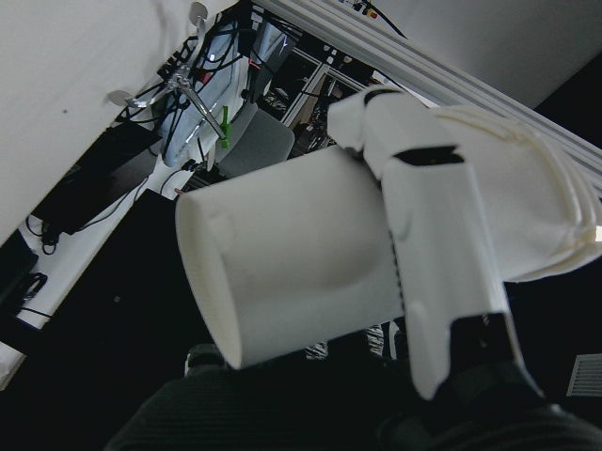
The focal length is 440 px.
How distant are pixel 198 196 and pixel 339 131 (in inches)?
1.75

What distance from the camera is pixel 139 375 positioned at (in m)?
0.627

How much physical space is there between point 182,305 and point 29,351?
0.664 ft

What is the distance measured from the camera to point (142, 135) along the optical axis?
0.737m

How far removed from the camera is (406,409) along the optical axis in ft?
0.290

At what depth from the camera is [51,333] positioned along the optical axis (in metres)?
0.647

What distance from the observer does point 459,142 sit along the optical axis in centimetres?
13.2

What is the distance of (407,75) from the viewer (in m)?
0.647

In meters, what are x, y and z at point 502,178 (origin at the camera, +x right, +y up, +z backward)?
(0.060, 0.015, -0.131)

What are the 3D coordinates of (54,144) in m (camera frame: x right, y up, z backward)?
(-0.270, 0.092, -0.474)

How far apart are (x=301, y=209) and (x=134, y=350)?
1.980 feet

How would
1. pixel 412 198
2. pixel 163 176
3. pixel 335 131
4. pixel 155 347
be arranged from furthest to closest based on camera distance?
pixel 163 176, pixel 155 347, pixel 335 131, pixel 412 198

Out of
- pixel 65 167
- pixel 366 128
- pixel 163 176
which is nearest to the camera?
pixel 366 128

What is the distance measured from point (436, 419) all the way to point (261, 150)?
6.899 ft

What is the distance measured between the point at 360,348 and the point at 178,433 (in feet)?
0.221

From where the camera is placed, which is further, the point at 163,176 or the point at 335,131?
the point at 163,176

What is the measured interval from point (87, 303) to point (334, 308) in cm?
64.2

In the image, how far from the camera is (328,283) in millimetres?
114

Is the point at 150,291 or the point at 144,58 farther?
the point at 150,291

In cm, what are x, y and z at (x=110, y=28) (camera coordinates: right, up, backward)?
(-20.2, 21.1, -45.8)

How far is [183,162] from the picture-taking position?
116.4 centimetres

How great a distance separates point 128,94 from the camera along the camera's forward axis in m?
0.558

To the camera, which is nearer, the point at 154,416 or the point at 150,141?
the point at 154,416
